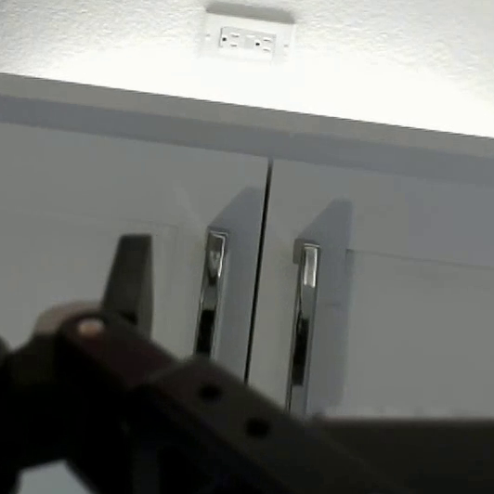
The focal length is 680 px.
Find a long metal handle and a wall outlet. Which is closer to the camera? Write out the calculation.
Long metal handle: pixel (305, 256), depth ≈ 45.8 cm
Wall outlet: pixel (252, 41), depth ≈ 84.9 cm
Comparison: 45.8 < 84.9
Answer: long metal handle
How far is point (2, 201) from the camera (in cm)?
47.2
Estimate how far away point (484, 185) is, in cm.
48.1
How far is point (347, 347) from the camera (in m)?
0.46
